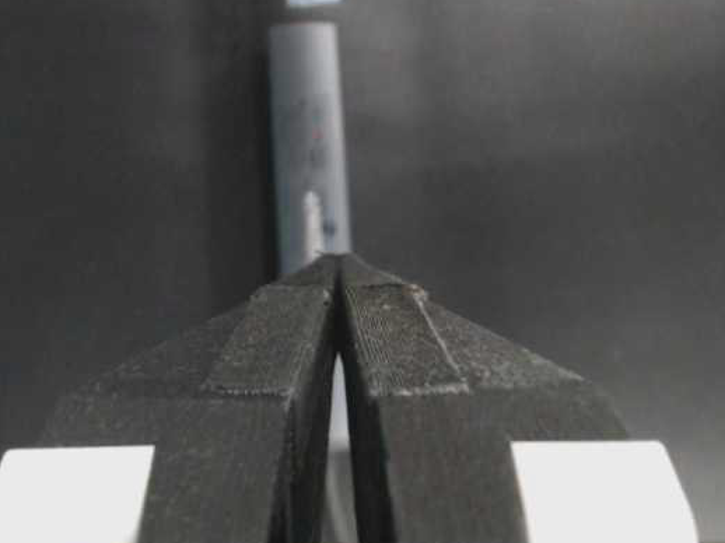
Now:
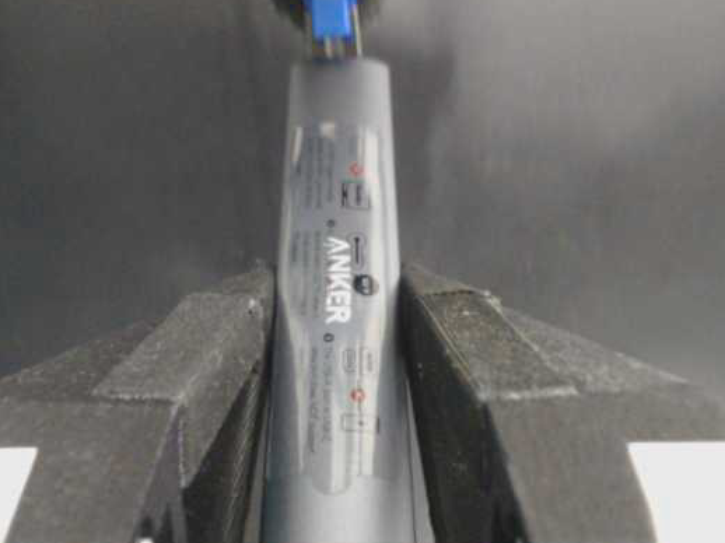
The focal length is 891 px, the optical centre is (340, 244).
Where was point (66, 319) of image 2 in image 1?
[72, 80]
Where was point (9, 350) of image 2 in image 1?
[20, 104]
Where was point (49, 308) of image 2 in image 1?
[58, 69]
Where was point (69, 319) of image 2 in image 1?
[75, 80]
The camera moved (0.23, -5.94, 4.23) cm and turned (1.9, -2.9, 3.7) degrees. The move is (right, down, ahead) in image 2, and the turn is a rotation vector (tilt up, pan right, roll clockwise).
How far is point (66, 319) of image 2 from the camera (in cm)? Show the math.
Same point in image 1: (72, 80)
Lens distortion: small
Without the rotation = (72, 80) rotated by (-1.9, 2.9, -3.7) degrees = (113, 128)
Shift in y = 128 - 319 = -191 px
Pixels from centre = 128 - 244 = -116 px
Depth = (focal length · move down - pixels from centre · move ahead) / shift = (891 · (-5.94) - (-116) · 4.23) / (-191) = (-5292.54 - (-490.68)) / (-191) = -4801.86 / (-191) = 25.1 cm
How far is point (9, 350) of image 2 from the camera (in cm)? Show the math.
Same point in image 1: (20, 104)
Lens distortion: small
Without the rotation = (20, 104) rotated by (-1.9, 2.9, -3.7) degrees = (64, 155)
Shift in y = 155 - 350 = -195 px
Pixels from centre = 155 - 244 = -89 px
Depth = (focal length · move down - pixels from centre · move ahead) / shift = (891 · (-5.94) - (-89) · 4.23) / (-195) = (-5292.54 - (-376.47)) / (-195) = -4916.07 / (-195) = 25.2 cm
